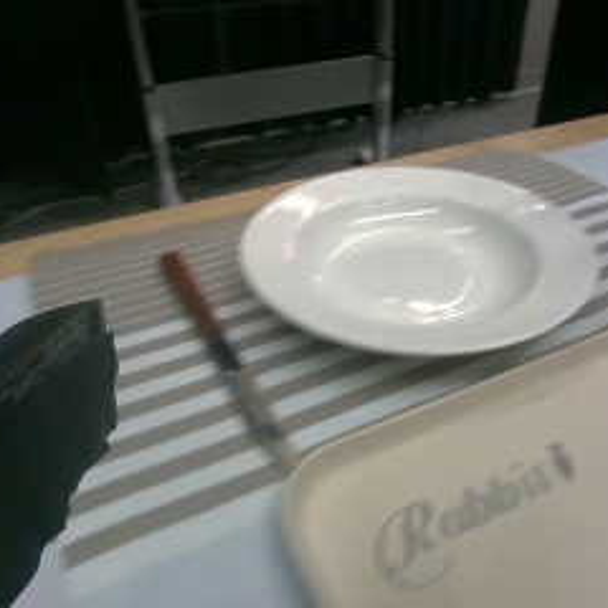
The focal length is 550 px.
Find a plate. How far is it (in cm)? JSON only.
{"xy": [416, 257], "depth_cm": 37.5}
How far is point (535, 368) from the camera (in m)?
0.279
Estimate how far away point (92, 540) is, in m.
0.222
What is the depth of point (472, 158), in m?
0.546
